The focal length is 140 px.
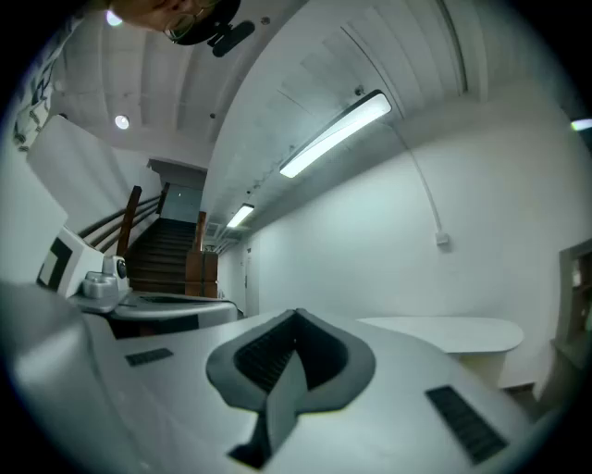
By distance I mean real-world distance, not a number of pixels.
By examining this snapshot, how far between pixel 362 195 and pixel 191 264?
153.9cm

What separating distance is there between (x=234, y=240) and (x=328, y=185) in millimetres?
3594

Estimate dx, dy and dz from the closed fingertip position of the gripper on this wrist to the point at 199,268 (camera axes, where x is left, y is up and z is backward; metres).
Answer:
(0.482, -0.105, -0.490)

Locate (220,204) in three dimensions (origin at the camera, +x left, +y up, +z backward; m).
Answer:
(1.669, 0.703, -2.732)

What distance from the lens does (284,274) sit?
222.6 centimetres

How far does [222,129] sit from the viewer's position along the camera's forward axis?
3.158 ft

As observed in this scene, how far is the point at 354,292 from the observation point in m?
1.28

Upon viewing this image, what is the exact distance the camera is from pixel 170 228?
11.264 ft

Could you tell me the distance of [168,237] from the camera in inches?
131.55

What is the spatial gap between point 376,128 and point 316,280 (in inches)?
76.63

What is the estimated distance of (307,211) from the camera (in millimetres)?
2000

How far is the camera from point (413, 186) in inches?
38.05

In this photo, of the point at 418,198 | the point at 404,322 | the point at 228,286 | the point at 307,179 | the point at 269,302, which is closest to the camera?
the point at 404,322

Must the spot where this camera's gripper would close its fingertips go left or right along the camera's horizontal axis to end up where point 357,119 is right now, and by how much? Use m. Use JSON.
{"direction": "right", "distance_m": 0.459}

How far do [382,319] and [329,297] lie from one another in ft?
2.13

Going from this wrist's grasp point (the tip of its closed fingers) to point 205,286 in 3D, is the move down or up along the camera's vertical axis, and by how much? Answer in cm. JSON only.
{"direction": "down", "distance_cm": 19.1}

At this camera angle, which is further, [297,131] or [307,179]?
[307,179]

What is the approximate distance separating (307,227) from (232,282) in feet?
12.92

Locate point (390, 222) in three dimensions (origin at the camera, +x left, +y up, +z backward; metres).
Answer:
(-0.822, 0.127, -1.107)

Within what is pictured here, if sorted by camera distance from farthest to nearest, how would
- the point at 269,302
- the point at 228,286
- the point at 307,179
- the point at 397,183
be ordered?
the point at 228,286, the point at 269,302, the point at 307,179, the point at 397,183

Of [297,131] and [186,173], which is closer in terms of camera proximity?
[297,131]

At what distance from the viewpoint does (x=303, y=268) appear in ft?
6.20

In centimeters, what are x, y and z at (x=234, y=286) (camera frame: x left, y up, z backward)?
(214.6, -166.9, -430.8)

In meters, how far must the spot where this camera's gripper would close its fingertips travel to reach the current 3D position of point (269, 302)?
2.69

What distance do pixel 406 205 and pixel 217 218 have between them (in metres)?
3.89

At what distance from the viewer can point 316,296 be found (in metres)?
1.64

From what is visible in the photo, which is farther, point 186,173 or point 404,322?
point 186,173
